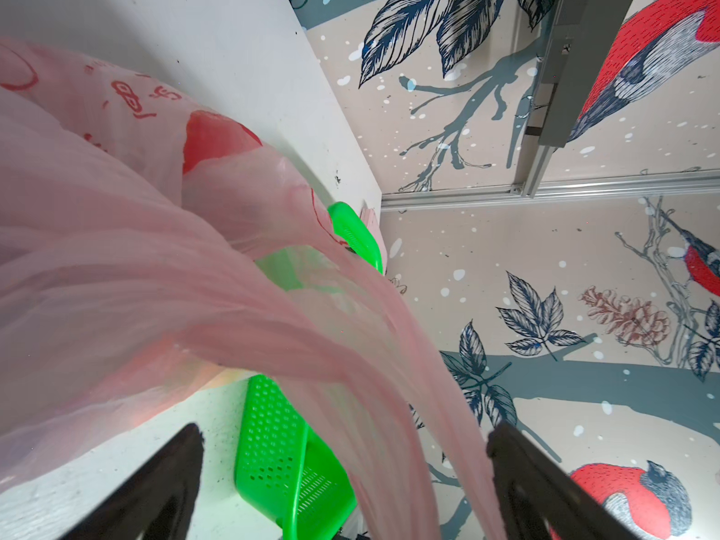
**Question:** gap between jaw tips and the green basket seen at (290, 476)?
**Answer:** 260 mm

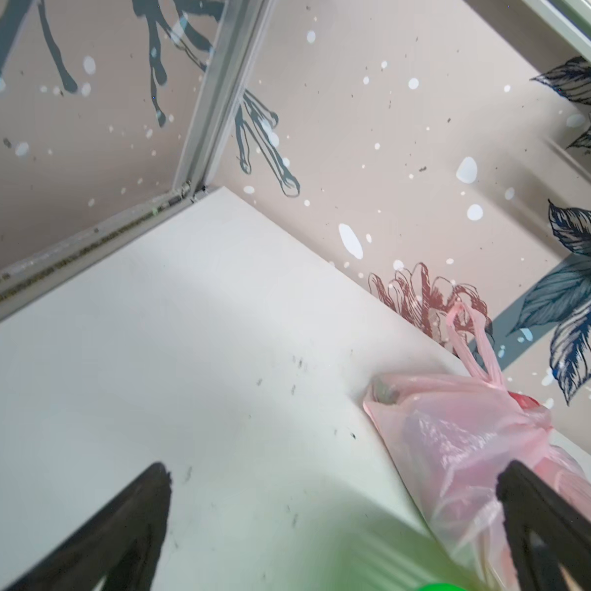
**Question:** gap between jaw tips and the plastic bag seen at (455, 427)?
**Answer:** 278 mm

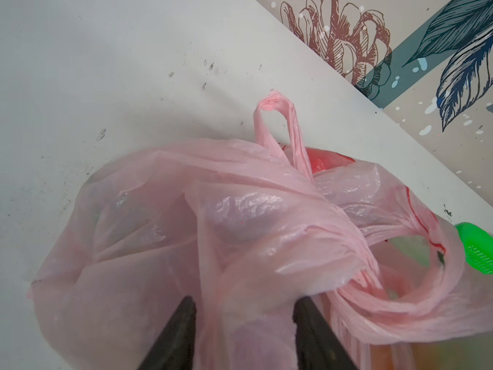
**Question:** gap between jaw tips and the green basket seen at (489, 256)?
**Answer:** 406 mm

